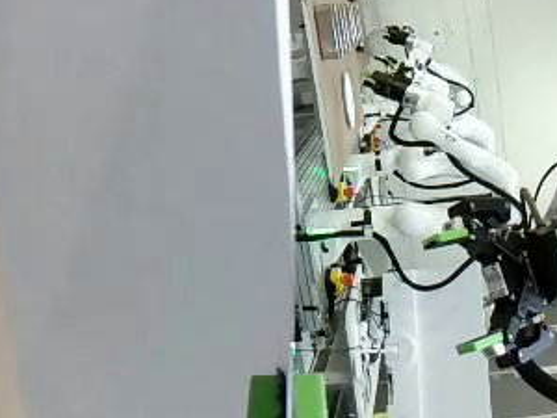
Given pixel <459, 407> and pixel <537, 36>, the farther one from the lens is pixel <537, 36>.
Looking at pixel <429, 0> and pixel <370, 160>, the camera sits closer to pixel <370, 160>.
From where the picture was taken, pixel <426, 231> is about 2.22 m away.
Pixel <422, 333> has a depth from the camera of 2.34 m.
